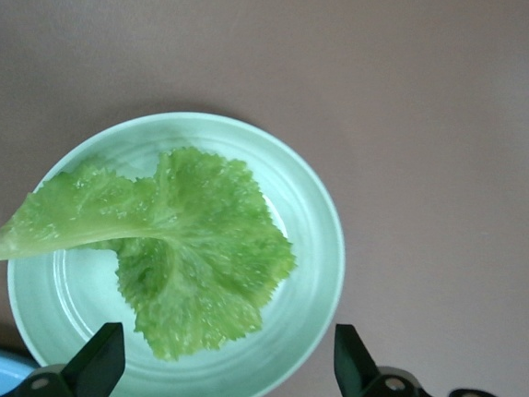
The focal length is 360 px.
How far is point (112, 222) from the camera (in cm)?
19.4
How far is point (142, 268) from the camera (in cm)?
22.0
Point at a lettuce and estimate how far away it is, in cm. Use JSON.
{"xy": [189, 246], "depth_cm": 21.4}
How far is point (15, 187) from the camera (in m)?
0.21
